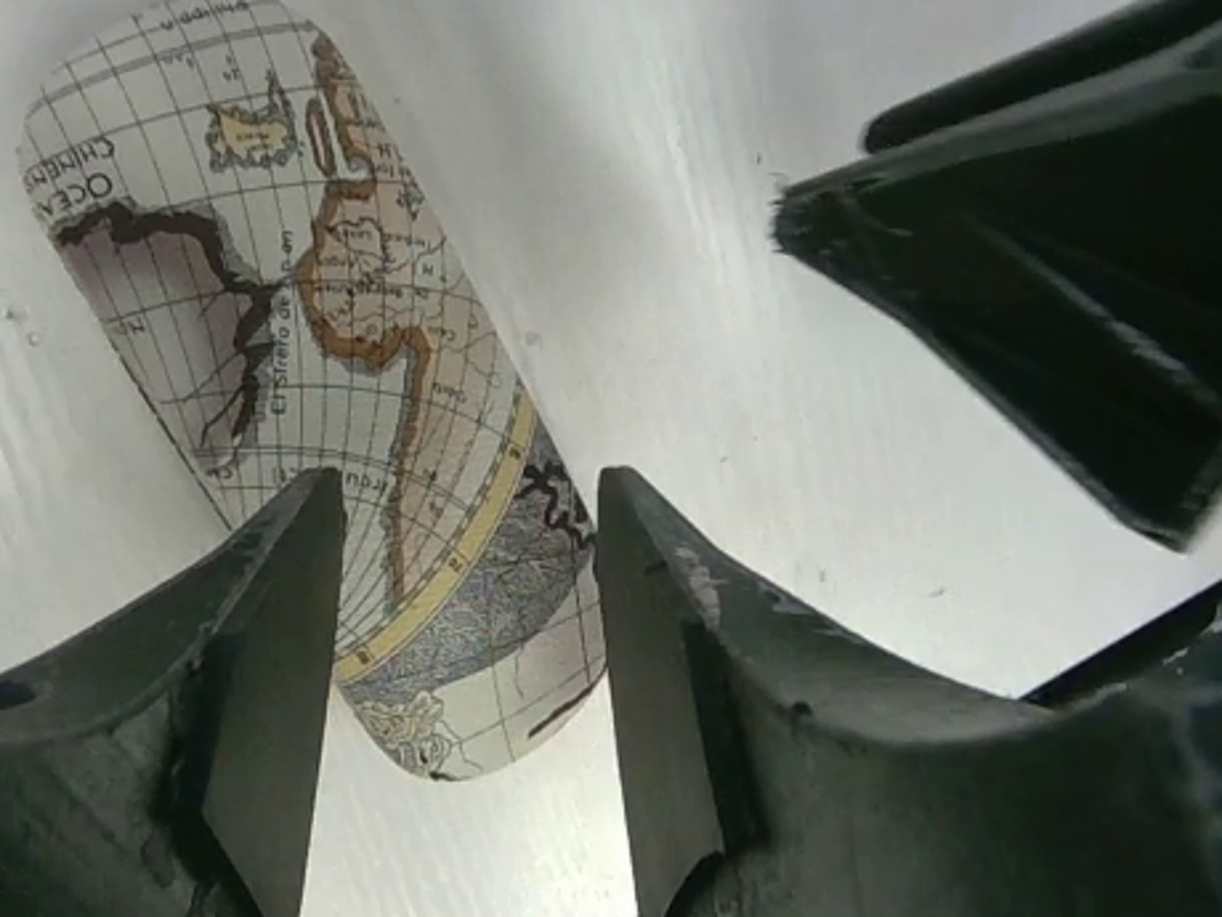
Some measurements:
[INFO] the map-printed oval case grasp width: 6 cm
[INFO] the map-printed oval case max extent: 15 cm
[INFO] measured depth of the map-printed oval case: 17 cm
